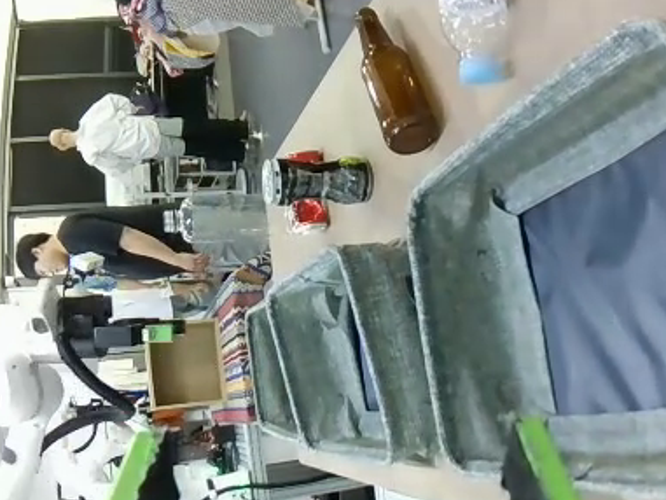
Operator: Tell me the distance from the camera to the spot at <591, 60>.
Robot: about 11.6 in
Operator: Please tell me the depth of the dark can at <324, 180> as seen from the camera.
Robot: about 29.9 in
Operator: Less than 9.2 in from the camera: is that where the spot at <619, 20> is? Reply YES or NO.
Robot: NO
Operator: Does the gap between the lens and the spot at <652, 23> exceed 23 in? Reply YES or NO.
Robot: NO
Operator: Distance of the dark can at <324, 180> relative to the spot at <273, 415>?
Robot: about 21.0 in
Operator: Taking the spot at <366, 423> as the closer one, how much farther is the spot at <249, 397>?
Robot: about 60.0 in
Operator: Depth to the spot at <273, 415>, please.
Robot: about 44.0 in
